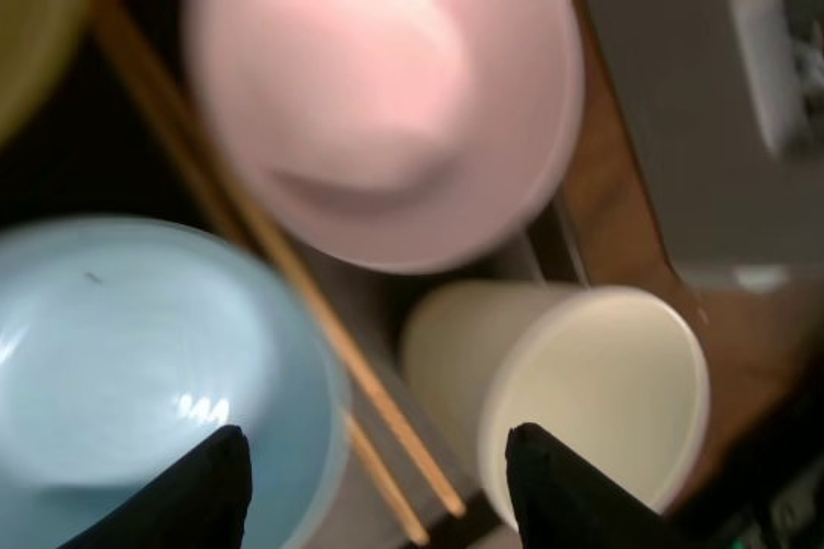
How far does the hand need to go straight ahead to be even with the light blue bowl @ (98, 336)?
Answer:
7.0 centimetres
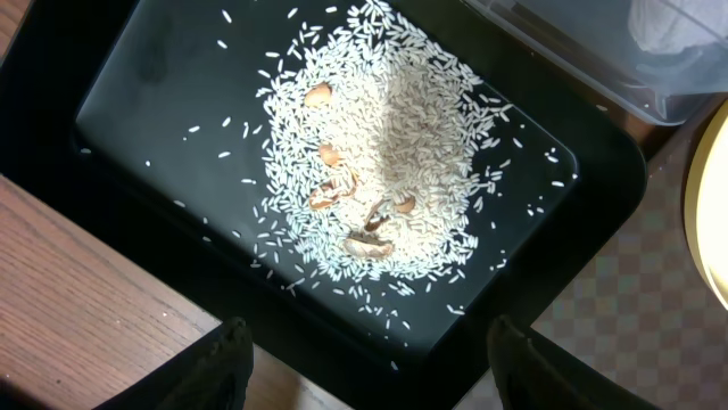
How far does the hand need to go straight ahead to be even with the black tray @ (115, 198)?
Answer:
11.5 centimetres
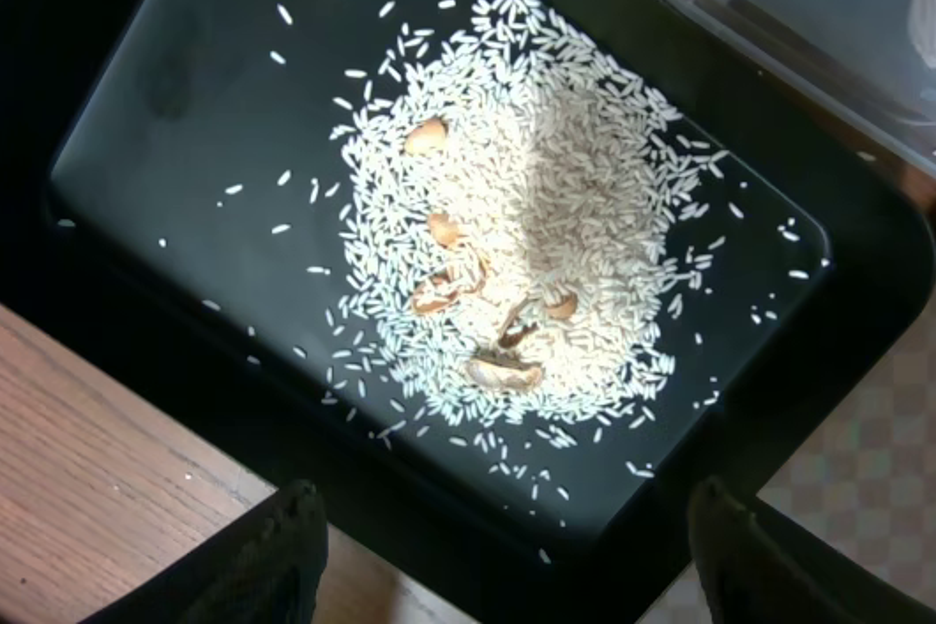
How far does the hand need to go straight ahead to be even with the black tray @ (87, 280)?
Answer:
11.7 centimetres
